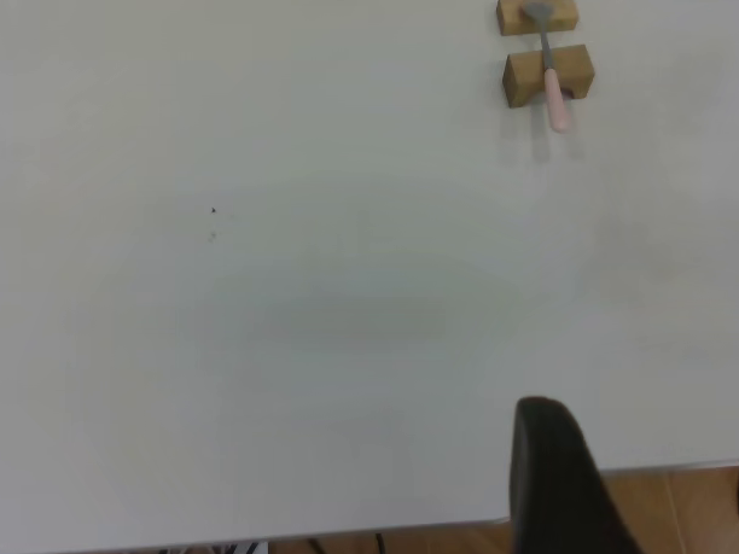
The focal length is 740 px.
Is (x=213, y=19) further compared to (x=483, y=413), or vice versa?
(x=213, y=19)

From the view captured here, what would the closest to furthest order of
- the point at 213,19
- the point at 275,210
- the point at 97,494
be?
the point at 97,494
the point at 275,210
the point at 213,19

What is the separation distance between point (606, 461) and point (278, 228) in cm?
27.0

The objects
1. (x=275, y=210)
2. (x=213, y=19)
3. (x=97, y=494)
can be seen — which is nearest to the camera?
(x=97, y=494)

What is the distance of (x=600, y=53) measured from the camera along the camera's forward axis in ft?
1.96

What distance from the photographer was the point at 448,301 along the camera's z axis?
0.51 meters

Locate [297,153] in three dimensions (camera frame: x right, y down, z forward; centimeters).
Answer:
(-5.4, -9.4, 56.2)

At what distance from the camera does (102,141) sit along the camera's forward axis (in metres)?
0.57

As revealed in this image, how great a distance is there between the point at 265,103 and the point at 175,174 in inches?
3.59

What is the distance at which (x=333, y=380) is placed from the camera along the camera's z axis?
48.3 cm

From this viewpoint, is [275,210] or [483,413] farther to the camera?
[275,210]

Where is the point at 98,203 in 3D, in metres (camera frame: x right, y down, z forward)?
(-0.198, -0.054, 0.547)

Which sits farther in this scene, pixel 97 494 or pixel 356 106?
pixel 356 106

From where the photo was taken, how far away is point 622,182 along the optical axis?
0.54 m

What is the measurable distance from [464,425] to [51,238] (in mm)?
319

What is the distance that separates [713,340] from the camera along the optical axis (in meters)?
0.49

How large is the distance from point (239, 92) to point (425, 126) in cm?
15.0

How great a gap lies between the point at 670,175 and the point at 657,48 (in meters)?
0.12

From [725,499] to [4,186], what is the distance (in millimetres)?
1490

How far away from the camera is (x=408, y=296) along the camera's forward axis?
508 millimetres

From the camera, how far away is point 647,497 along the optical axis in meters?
1.53

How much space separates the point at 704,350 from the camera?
1.594ft

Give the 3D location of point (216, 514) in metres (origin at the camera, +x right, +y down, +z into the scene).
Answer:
(-0.092, 0.144, 0.449)
